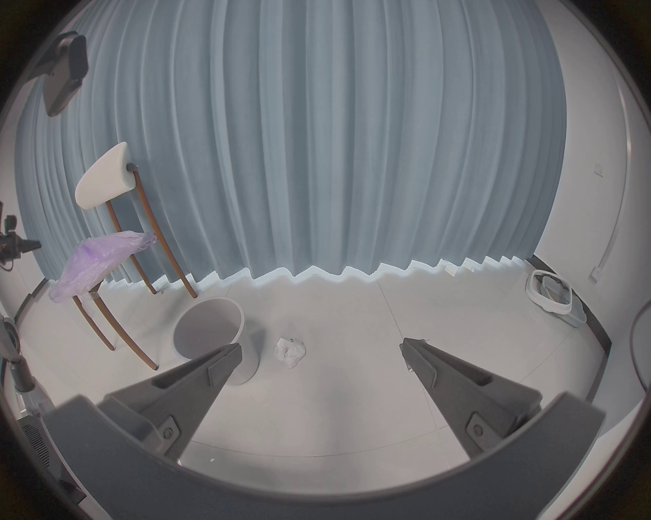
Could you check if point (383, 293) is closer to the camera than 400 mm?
no
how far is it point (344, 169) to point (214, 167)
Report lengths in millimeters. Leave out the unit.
557
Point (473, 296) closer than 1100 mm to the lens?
yes
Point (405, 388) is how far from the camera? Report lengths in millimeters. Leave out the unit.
461
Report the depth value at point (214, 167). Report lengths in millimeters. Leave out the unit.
625
